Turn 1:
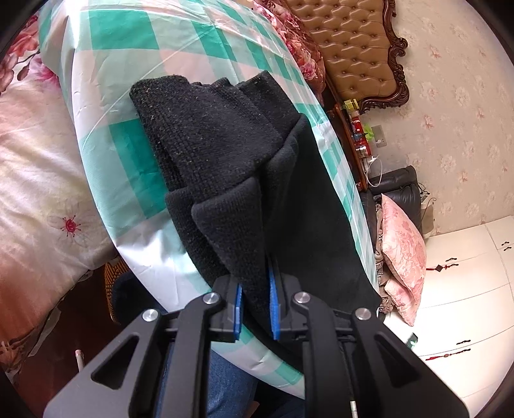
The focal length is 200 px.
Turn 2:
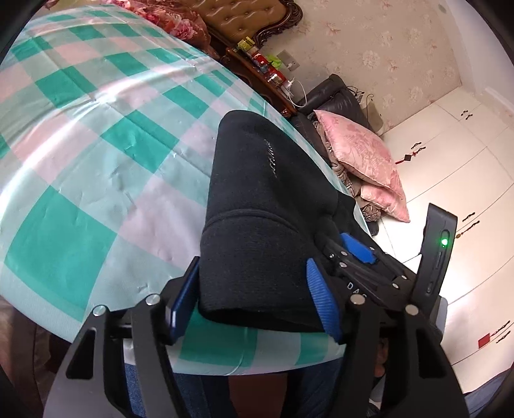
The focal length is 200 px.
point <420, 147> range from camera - 120cm
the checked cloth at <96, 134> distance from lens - 10cm
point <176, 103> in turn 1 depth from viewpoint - 10cm
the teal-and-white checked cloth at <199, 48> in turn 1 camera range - 15cm
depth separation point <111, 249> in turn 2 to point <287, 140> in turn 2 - 14cm
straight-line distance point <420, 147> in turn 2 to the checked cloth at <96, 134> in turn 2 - 194cm
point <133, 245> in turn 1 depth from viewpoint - 10cm
